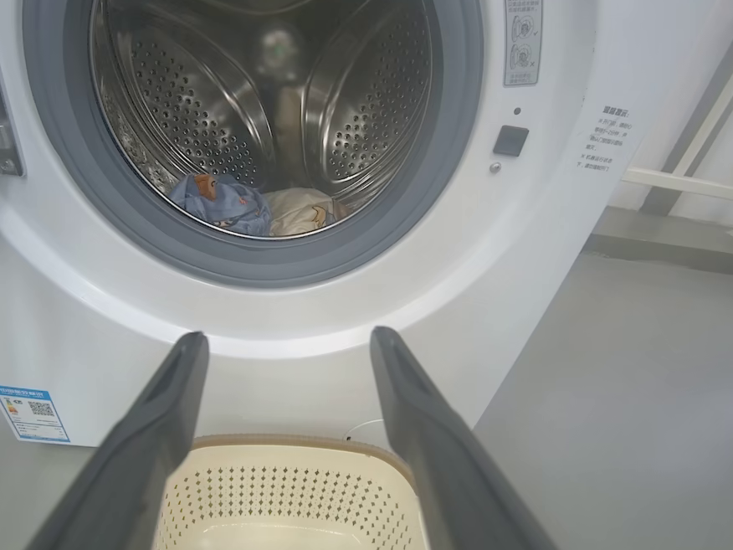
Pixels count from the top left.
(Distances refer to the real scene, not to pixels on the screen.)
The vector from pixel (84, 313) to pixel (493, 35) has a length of 397 mm.
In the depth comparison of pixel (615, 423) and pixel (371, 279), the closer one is pixel (371, 279).
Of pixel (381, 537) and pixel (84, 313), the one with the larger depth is pixel (381, 537).
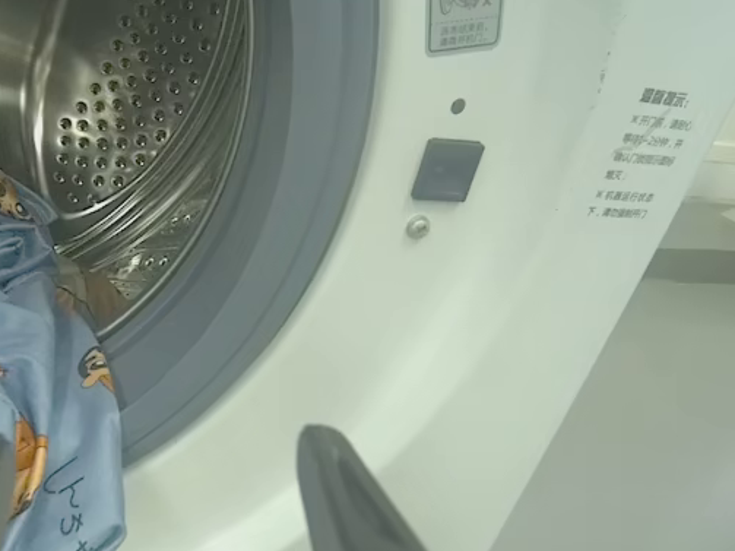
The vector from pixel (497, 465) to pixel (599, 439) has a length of 618 mm.
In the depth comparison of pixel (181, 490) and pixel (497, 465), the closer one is pixel (181, 490).
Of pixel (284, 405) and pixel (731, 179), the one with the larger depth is pixel (731, 179).
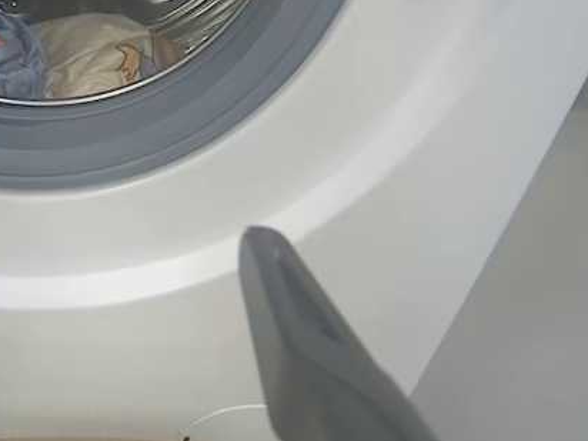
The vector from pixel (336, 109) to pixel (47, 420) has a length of 283 mm.
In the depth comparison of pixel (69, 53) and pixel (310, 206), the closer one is pixel (310, 206).
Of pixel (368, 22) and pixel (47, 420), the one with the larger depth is pixel (47, 420).
